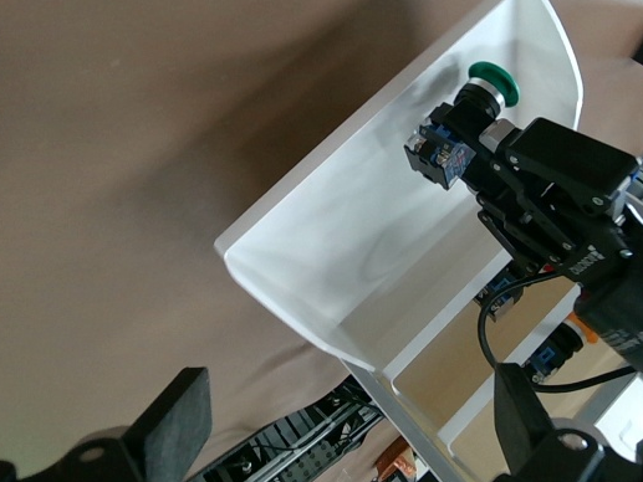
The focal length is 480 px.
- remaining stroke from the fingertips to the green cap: 15.0 cm.
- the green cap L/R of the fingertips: Right.
